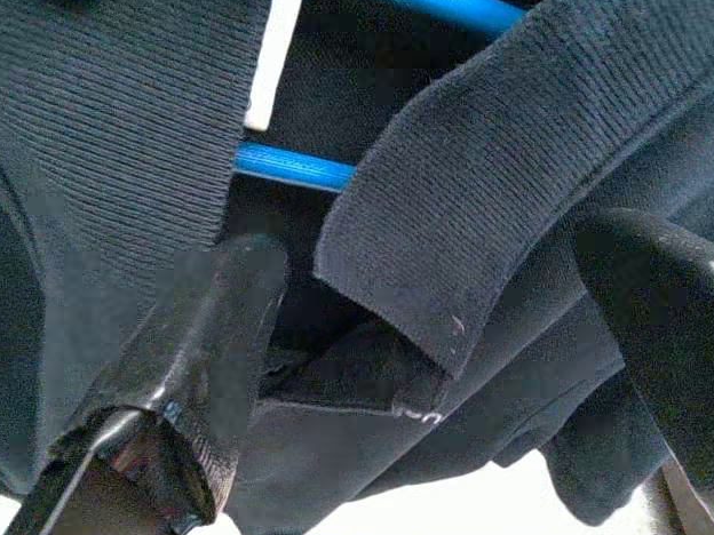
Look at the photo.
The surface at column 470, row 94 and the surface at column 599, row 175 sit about 3.0 centimeters from each other.
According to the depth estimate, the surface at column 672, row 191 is 10.6 centimeters from the camera.
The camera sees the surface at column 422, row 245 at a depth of 10.3 centimeters.
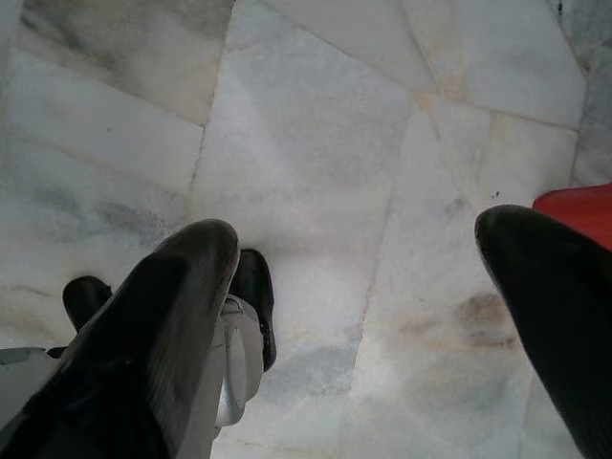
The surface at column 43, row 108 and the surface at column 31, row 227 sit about 17.4 centimeters from each other.
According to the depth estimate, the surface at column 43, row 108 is 56.2 centimeters from the camera.
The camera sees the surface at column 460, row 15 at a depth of 61.6 centimeters.
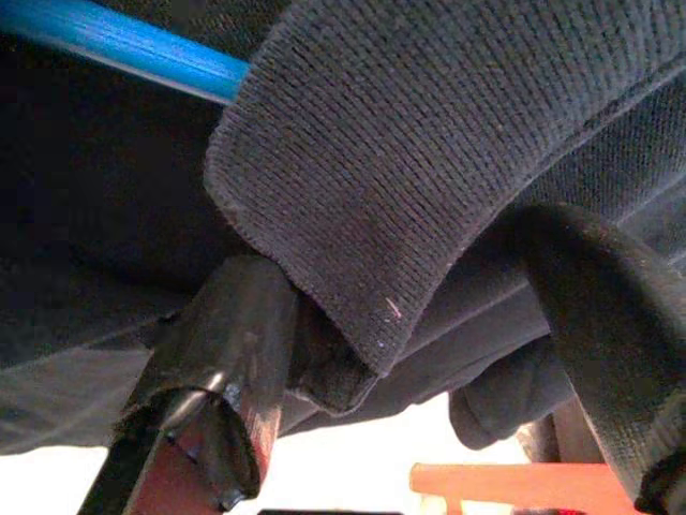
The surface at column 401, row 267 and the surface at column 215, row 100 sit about 4.3 centimeters from each other.
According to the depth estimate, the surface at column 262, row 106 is 7.0 centimeters from the camera.
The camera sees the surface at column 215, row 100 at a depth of 7.4 centimeters.
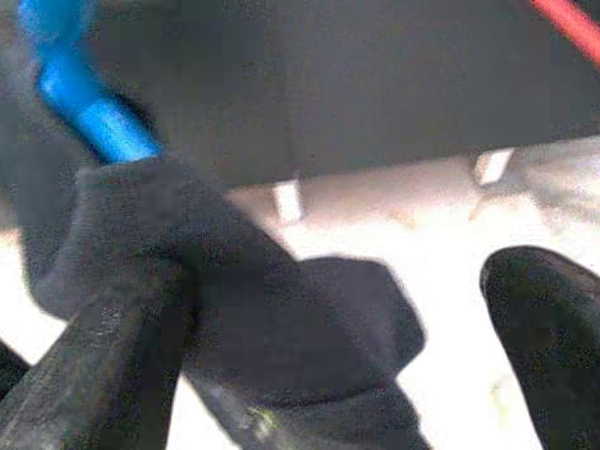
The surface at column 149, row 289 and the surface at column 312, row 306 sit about 3.8 centimeters from each other.
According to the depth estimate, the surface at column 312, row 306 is 10.7 centimeters from the camera.
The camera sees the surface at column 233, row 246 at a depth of 9.7 centimeters.
